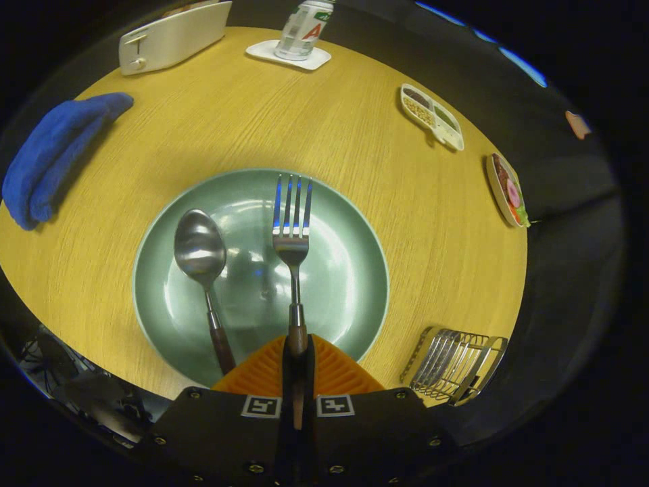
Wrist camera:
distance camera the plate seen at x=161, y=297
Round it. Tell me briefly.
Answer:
About 13cm from the camera.
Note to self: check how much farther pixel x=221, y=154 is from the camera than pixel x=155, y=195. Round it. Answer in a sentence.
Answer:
It's 3cm deeper.
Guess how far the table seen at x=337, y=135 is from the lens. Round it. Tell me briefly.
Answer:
Roughly 23cm.
